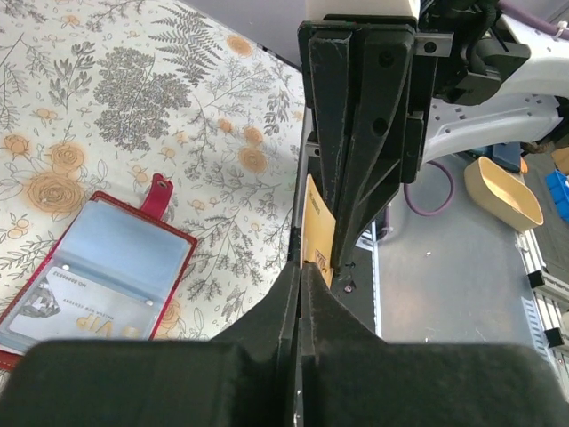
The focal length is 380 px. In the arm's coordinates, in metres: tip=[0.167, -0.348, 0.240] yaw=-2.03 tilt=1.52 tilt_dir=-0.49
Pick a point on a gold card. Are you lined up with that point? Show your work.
Gold card: at (319, 222)
Going straight down, the gripper lands at: (158, 386)
Error right in the picture ≈ 0.009 m
Error up in the picture ≈ 0.025 m
Picture right, in the arm's axes = (cos(yaw), sin(yaw)) = (cos(-2.03), sin(-2.03)) = (-0.443, -0.896)
Picture up, in the arm's axes = (-sin(yaw), cos(yaw)) = (0.896, -0.443)
Move = error right · picture right + error up · picture up = 0.009 · (-0.443, -0.896) + 0.025 · (0.896, -0.443) = (0.018, -0.019) m
Goal = tip + move = (0.167, -0.348) + (0.018, -0.019) = (0.185, -0.367) m
Length of the move = √(0.018² + (-0.019)²) = 0.026 m
Lined up (within 0.02 m)? 0.026 ≥ 0.02, so no
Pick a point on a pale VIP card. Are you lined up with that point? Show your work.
Pale VIP card: at (73, 309)
Going straight down, the gripper lands at: (158, 386)
Error right in the picture ≈ -0.078 m
Error up in the picture ≈ 0.043 m
Picture right, in the arm's axes = (cos(yaw), sin(yaw)) = (cos(-2.03), sin(-2.03)) = (-0.443, -0.896)
Picture up, in the arm's axes = (-sin(yaw), cos(yaw)) = (0.896, -0.443)
Move = error right · picture right + error up · picture up = -0.078 · (-0.443, -0.896) + 0.043 · (0.896, -0.443) = (0.073, 0.051) m
Goal = tip + move = (0.167, -0.348) + (0.073, 0.051) = (0.240, -0.297) m
Length of the move = √(0.073² + 0.051²) = 0.089 m
Lined up (within 0.02 m)? 0.089 ≥ 0.02, so no
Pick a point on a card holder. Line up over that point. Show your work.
Card holder: at (117, 258)
Going straight down, the gripper lands at: (158, 386)
Error right in the picture ≈ -0.059 m
Error up in the picture ≈ 0.092 m
Picture right, in the arm's axes = (cos(yaw), sin(yaw)) = (cos(-2.03), sin(-2.03)) = (-0.443, -0.896)
Picture up, in the arm's axes = (-sin(yaw), cos(yaw)) = (0.896, -0.443)
Move = error right · picture right + error up · picture up = -0.059 · (-0.443, -0.896) + 0.092 · (0.896, -0.443) = (0.109, 0.012) m
Goal = tip + move = (0.167, -0.348) + (0.109, 0.012) = (0.276, -0.336) m
Length of the move = √(0.109² + 0.012²) = 0.110 m
Lined up to begin with (within 0.02 m)? 0.110 ≥ 0.02, so no
